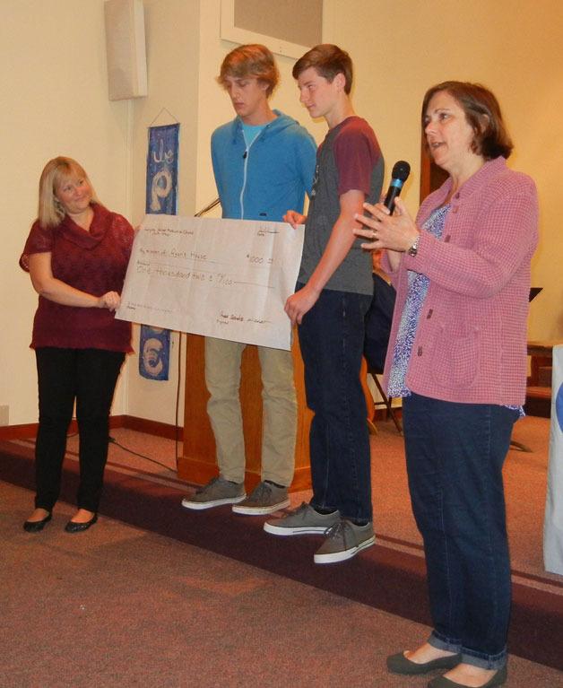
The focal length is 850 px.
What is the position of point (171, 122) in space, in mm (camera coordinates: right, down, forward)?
(-642, -1294, 4949)

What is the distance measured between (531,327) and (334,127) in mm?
5349

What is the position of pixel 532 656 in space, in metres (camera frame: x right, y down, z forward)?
(0.71, 0.88, 2.39)

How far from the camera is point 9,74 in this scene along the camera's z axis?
4.72 m

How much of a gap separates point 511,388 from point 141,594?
151 centimetres

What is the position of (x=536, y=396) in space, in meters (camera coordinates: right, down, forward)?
(1.86, 0.38, 6.16)

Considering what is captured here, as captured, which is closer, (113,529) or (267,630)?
(267,630)

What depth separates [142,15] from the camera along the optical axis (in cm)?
494

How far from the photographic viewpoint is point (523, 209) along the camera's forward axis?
191 cm

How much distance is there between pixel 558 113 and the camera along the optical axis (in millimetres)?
7535

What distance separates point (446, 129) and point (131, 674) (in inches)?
62.9

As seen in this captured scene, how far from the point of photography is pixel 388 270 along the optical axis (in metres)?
2.30

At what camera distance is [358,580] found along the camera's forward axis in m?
2.79

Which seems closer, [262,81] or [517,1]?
[262,81]

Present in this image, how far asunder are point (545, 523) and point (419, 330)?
118cm

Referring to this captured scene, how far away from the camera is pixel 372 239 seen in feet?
8.96

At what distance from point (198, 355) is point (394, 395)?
1.89m

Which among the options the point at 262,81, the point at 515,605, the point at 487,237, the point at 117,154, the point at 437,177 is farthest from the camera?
the point at 437,177

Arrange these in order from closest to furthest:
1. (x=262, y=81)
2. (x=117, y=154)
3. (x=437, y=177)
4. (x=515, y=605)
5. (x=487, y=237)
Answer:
(x=487, y=237) → (x=515, y=605) → (x=262, y=81) → (x=117, y=154) → (x=437, y=177)

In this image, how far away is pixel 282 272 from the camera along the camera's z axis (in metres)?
2.86

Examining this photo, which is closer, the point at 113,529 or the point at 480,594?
the point at 480,594

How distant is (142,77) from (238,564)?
122 inches

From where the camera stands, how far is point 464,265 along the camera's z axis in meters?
1.87
